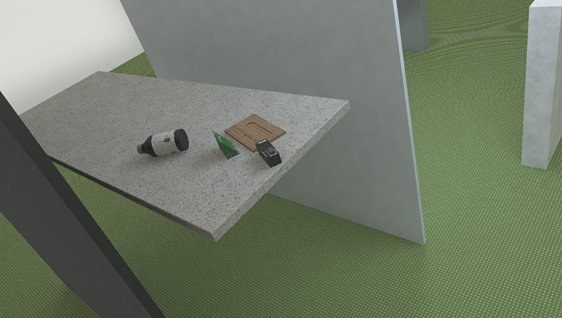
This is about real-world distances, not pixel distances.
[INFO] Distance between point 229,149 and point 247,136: 0.084 m
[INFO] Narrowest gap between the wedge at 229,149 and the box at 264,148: 0.059 m
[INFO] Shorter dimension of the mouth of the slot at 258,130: 0.031 m
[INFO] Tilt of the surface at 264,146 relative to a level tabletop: 0°
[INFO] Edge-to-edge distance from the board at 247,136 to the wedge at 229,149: 0.012 m
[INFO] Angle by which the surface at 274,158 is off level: 89°
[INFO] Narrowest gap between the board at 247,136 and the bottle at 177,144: 0.109 m
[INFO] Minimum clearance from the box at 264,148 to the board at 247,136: 0.017 m
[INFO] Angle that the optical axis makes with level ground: 33°
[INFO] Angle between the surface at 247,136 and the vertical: 90°
